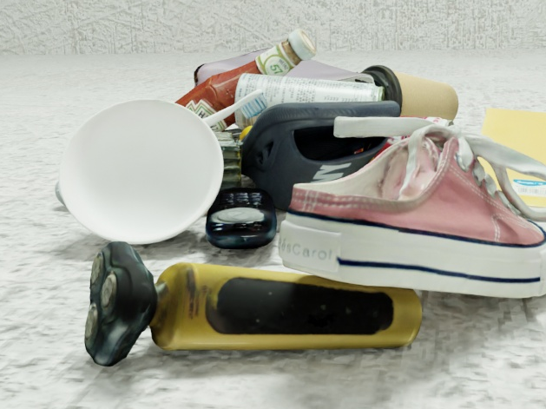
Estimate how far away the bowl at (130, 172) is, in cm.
60.7
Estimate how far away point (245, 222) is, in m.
0.588
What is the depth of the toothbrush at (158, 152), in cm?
65.7
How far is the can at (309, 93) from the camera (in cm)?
80.4
